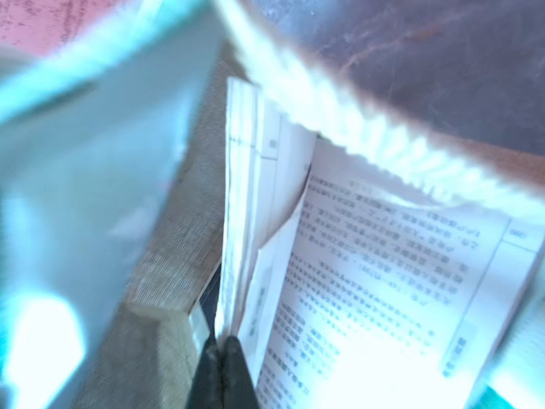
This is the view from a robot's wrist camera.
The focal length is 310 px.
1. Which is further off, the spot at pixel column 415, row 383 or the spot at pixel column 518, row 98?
the spot at pixel column 518, row 98
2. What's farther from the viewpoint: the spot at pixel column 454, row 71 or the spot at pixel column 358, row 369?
the spot at pixel column 454, row 71
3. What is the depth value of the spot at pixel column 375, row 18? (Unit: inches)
10.8 inches
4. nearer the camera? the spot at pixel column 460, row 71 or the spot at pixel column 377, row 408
the spot at pixel column 377, row 408
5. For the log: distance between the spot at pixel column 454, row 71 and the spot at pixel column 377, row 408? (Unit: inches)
7.6 inches
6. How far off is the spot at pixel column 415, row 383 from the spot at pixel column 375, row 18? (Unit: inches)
9.8 inches
